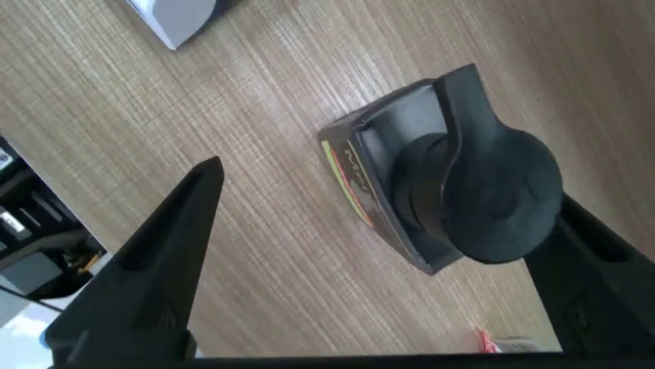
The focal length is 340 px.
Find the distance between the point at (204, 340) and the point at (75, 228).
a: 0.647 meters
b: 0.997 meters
a

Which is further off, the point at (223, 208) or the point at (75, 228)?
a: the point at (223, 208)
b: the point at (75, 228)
b

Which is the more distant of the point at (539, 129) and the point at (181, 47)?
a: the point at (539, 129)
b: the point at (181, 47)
a

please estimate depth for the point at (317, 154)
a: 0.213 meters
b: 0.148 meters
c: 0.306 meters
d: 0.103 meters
a

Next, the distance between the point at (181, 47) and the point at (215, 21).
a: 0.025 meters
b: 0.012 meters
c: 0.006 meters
a

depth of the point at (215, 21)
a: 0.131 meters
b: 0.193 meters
b

